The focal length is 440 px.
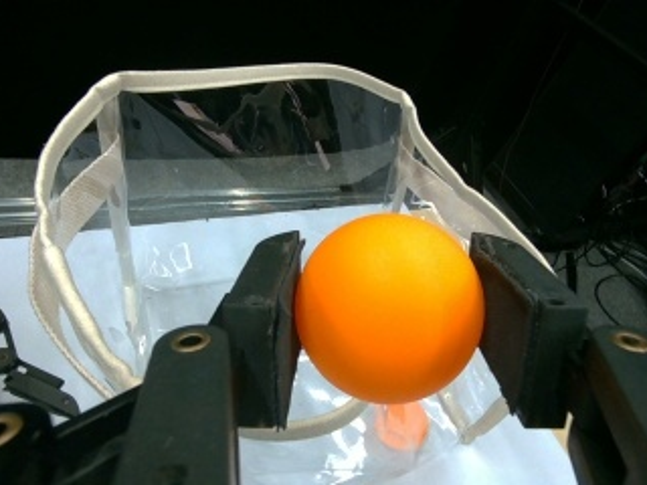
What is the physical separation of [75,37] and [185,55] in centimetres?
23.6

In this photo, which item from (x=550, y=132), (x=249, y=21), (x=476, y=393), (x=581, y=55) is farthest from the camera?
(x=550, y=132)

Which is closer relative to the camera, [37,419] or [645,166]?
[37,419]

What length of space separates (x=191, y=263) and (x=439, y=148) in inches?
50.14

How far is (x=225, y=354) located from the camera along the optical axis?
0.066 metres

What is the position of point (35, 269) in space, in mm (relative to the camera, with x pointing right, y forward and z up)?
(-121, 191, -12)

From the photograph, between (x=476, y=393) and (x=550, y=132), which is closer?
(x=476, y=393)

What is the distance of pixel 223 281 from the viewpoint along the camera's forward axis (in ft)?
1.367

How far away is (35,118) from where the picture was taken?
1142 mm

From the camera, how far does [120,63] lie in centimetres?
109.5

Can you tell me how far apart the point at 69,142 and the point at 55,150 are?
0.040ft

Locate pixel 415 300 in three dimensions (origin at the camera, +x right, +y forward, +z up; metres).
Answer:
(0.017, 0.082, -0.011)

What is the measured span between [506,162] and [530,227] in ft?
0.937

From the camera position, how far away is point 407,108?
0.302 metres

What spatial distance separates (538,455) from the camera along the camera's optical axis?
36.8cm

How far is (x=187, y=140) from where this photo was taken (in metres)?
0.310

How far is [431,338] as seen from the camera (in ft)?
0.270
